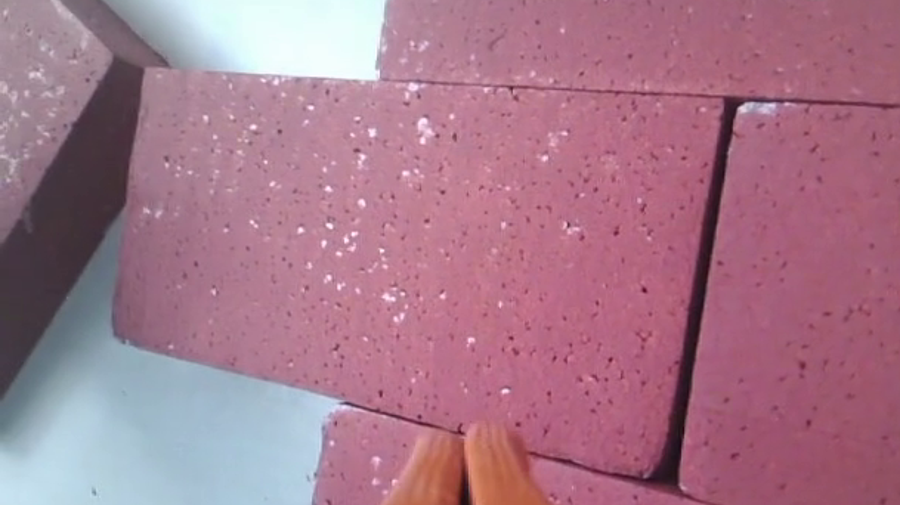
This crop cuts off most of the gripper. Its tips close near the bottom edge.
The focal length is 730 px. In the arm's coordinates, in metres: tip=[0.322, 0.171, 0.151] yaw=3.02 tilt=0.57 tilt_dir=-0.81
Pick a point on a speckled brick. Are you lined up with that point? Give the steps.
Speckled brick: at (816, 420)
Going straight down, the gripper lands at: (628, 394)
Gap right in the picture ≈ 0.052 m
Gap up in the picture ≈ -0.003 m
Picture right, in the arm's axes = (cos(yaw), sin(yaw)) = (cos(3.02), sin(3.02)) = (-0.993, 0.121)
Picture up, in the arm's axes = (-sin(yaw), cos(yaw)) = (-0.121, -0.993)
Move = gap right × picture right + gap up × picture up = 0.052 × (-0.993, 0.121) + (-0.003) × (-0.121, -0.993) = (-0.051, 0.009) m
New position = tip + move = (0.322, 0.171) + (-0.051, 0.009) = (0.271, 0.180) m
Distance to move = √((-0.051)² + 0.009²) = 0.052 m
Lined up (within 0.02 m)? 0.052 ≥ 0.02, so no
